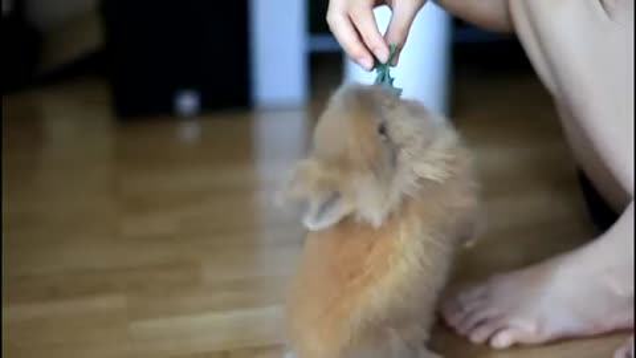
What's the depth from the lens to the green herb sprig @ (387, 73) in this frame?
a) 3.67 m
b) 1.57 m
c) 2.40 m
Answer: b)
